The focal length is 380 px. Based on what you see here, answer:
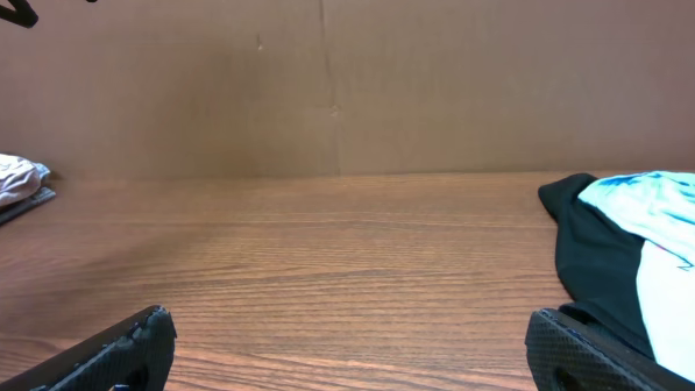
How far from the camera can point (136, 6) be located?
1.806ft

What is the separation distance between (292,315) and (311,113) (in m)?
0.343

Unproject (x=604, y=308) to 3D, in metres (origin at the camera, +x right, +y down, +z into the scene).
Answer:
(0.205, 0.090, 0.299)

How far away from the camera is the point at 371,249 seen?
17.53 inches

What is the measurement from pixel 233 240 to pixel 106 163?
39.5cm

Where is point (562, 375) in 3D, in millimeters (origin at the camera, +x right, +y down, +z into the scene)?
(47, 39, 82)

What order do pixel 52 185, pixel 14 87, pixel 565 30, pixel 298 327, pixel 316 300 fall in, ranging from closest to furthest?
pixel 298 327, pixel 316 300, pixel 565 30, pixel 14 87, pixel 52 185

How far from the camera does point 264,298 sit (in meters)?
0.385

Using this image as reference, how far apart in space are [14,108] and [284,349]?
2.329ft

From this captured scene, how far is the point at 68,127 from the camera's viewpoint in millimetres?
680

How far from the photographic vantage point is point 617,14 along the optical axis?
47.7 cm

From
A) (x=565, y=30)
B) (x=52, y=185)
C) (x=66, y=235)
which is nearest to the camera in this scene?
(x=565, y=30)

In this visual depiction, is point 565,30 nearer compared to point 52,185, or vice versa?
point 565,30

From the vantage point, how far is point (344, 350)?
0.318 m

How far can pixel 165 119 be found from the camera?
0.643 m

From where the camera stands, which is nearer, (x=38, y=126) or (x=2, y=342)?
(x=2, y=342)

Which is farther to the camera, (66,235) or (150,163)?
(150,163)

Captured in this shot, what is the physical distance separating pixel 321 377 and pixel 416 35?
0.443 meters

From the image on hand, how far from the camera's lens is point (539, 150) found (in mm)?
580

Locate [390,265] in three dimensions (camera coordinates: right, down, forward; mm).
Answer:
(47, 77, 415)

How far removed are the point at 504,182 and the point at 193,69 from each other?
512 mm

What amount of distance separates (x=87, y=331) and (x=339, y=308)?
24.4 centimetres

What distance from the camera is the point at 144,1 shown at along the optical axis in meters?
0.545
